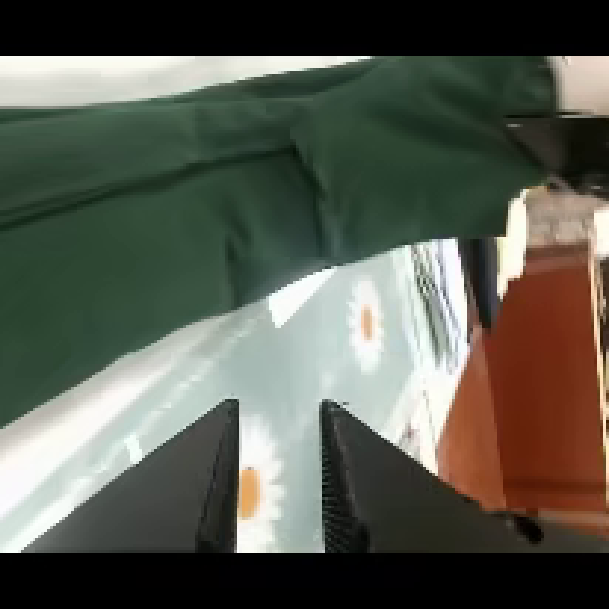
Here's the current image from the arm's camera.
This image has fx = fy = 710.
Query: Can you tell how far the surface at (13, 388) is from the camera?
Result: 32.9 cm
Query: For the surface at (421, 270) and the surface at (31, 512), whose distance to the camera is larger?
Result: the surface at (421, 270)
Query: camera to the surface at (87, 320) distance pls
Result: 36.8 cm
Query: Which is nearest the camera out of the surface at (4, 350) and the surface at (152, 311)?
Result: the surface at (4, 350)
Query: Estimate the distance from the camera to the surface at (252, 433).
Result: 53.9 cm
